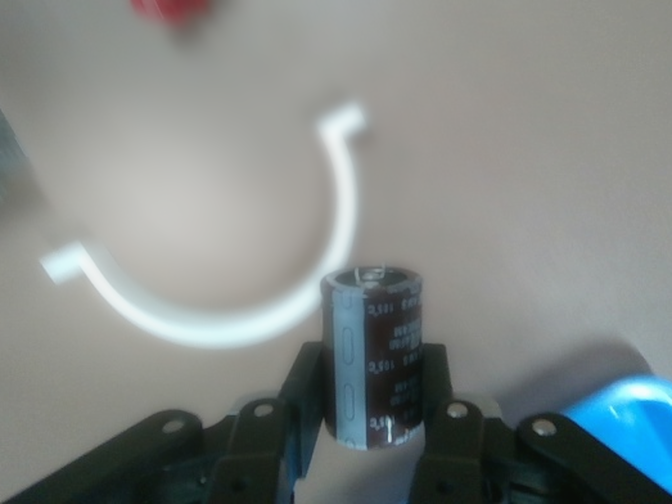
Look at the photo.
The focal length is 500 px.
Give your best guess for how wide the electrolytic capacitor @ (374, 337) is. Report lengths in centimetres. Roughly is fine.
Around 3 cm
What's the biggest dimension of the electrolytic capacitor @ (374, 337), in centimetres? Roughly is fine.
Around 5 cm
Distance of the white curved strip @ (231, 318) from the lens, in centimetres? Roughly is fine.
Around 30 cm
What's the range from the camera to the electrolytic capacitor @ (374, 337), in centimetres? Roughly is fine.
Around 13 cm
